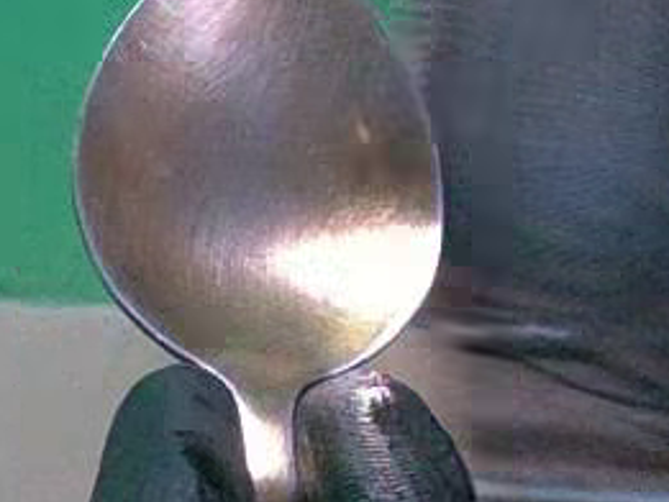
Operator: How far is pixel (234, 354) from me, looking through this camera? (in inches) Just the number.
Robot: 4.3
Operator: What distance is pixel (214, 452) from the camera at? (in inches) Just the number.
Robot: 3.0
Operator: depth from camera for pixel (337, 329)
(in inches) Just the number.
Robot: 4.5
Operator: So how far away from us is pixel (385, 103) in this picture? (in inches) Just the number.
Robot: 4.8
